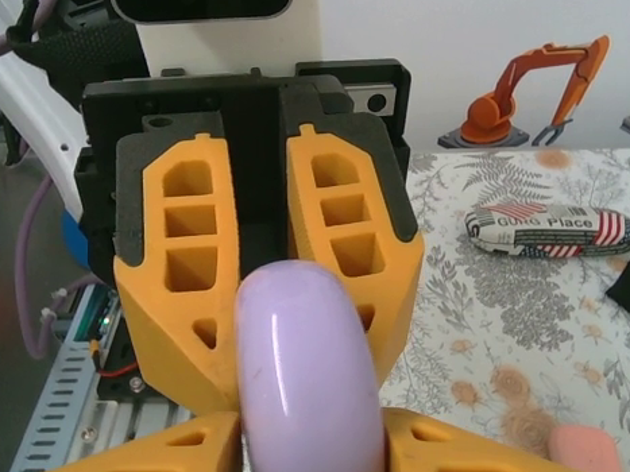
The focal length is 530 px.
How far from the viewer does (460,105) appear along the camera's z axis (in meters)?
0.71

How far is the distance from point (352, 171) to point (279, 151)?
0.111 ft

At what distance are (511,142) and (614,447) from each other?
18.71 inches

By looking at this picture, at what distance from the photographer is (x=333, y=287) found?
88mm

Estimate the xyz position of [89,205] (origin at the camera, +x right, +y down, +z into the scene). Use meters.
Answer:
(-0.068, -0.009, 0.159)

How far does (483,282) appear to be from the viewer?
51.3 centimetres

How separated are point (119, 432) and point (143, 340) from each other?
0.35 meters

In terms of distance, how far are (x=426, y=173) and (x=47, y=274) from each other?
0.44 m

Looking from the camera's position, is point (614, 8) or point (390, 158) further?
point (614, 8)

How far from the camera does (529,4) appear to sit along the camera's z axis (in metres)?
0.62

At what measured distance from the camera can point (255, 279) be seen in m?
0.09

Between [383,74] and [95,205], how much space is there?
96 millimetres

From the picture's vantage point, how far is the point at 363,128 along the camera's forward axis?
13.5cm

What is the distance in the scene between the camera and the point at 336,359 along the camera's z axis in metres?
0.08

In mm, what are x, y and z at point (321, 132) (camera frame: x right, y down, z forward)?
(2, -26, 133)

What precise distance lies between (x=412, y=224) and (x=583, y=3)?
0.63 metres

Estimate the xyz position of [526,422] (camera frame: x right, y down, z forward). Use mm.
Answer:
(163, 144, 409)

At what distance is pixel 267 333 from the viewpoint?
8.1cm

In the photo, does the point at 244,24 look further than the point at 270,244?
No

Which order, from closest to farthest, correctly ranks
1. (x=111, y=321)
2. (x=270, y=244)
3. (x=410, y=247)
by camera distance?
(x=410, y=247) < (x=270, y=244) < (x=111, y=321)

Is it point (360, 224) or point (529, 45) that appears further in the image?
point (529, 45)

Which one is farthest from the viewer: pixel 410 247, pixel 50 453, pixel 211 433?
pixel 50 453

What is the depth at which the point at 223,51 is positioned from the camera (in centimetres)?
15.4
